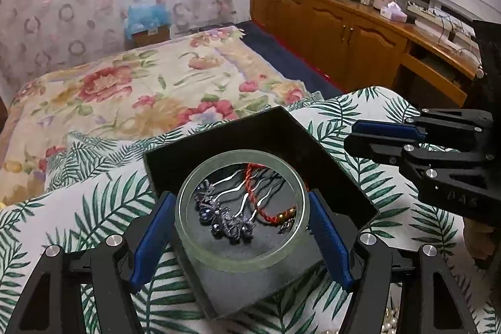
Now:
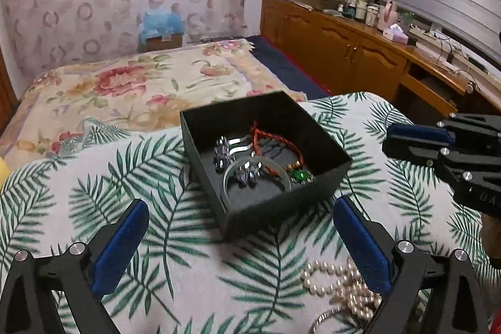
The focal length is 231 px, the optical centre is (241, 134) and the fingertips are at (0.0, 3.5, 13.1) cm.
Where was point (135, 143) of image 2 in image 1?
[102, 185]
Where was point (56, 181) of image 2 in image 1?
[26, 236]
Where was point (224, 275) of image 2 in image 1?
out of view
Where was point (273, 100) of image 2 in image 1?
[268, 118]
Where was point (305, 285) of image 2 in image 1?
out of view
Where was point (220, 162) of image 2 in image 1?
[203, 211]
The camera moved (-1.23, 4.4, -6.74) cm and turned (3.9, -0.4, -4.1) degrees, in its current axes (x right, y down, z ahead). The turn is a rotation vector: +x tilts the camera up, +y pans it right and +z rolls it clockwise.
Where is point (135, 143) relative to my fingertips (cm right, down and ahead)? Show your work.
In image 1: (102, 185)
Lens distortion: too large to triangulate
Depth by eye ≈ 26.3 cm
Right of the camera ≈ -13.1 cm
Down from the camera ≈ 1.0 cm
Offset = (right, down, depth) - fingertips = (-13.1, 1.0, 26.3) - (0.0, 3.5, 13.1) = (-13.1, -2.5, 13.2) cm
Would the fingertips close on that exact spot? no
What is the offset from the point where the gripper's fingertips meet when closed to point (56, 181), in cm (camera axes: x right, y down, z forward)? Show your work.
In image 1: (26, 236)
Lens distortion: too large to triangulate
Depth by eye ≈ 20.5 cm
Right of the camera ≈ -22.2 cm
Down from the camera ≈ 5.6 cm
Offset = (right, down, depth) - fingertips = (-22.2, 5.6, 20.5) - (0.0, 3.5, 13.1) = (-22.2, 2.1, 7.4) cm
Would the fingertips close on that exact spot? no
